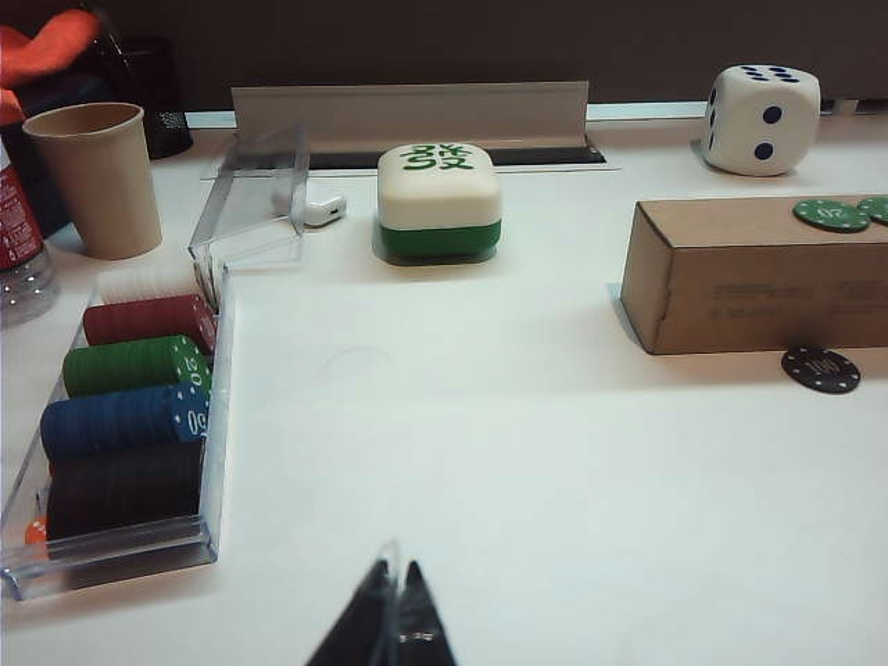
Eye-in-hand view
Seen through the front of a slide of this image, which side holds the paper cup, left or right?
Left
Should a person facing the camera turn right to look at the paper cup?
Yes
